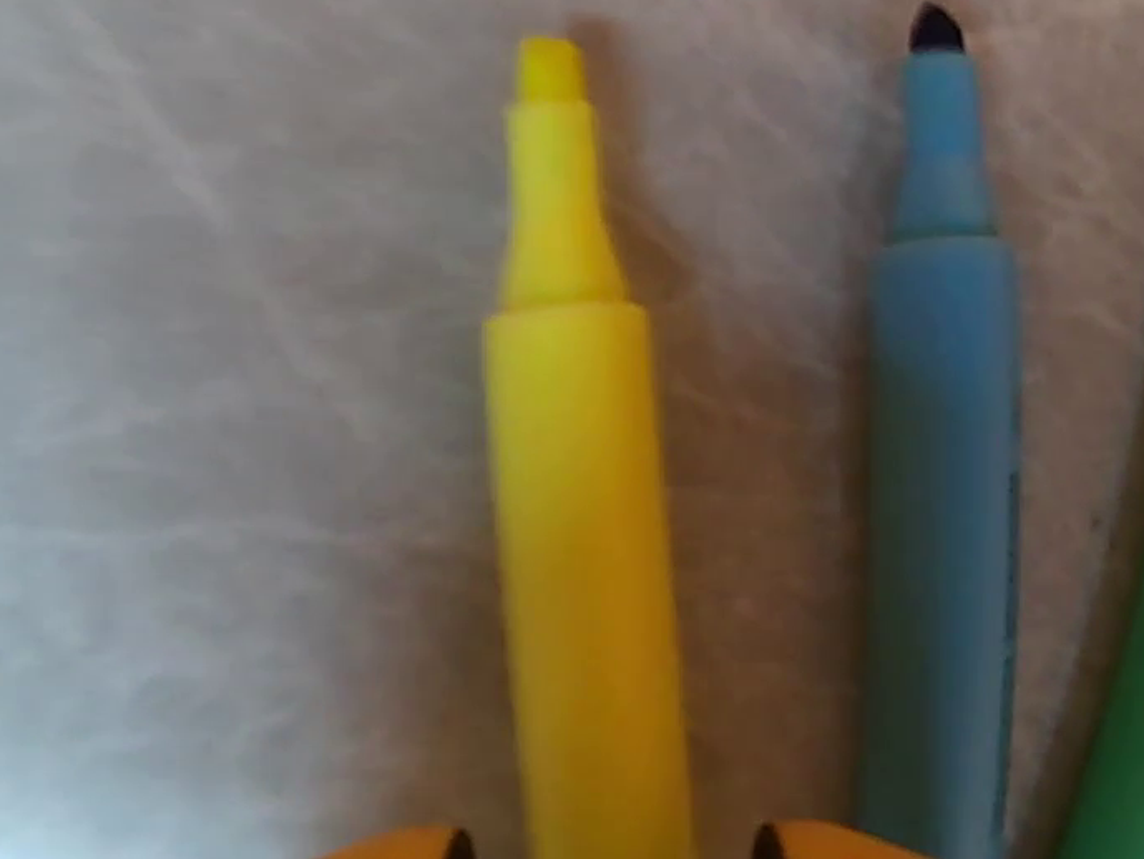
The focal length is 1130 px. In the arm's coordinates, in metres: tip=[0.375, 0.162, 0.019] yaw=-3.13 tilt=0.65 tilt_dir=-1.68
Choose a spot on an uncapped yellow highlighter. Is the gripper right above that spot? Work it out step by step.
Uncapped yellow highlighter: at (575, 451)
Spot straight below the gripper: (610, 832)
Error right in the image ~ -0.003 m
Error up in the image ~ 0.035 m
Image right, in the arm's axes = (cos(yaw), sin(yaw)) = (cos(-3.13), sin(-3.13)) = (-1.000, -0.012)
Image up, in the arm's axes = (-sin(yaw), cos(yaw)) = (0.012, -1.000)
Move = error right * image right + error up * image up = -0.003 * (-1.000, -0.012) + 0.035 * (0.012, -1.000) = (0.003, -0.035) m
Target = tip + move = (0.375, 0.162) + (0.003, -0.035) = (0.378, 0.127) m
Length of the move = sqrt(0.003**2 + (-0.035)**2) = 0.035 m
Lined up (within 0.02 m)? 0.035 >= 0.02, so no
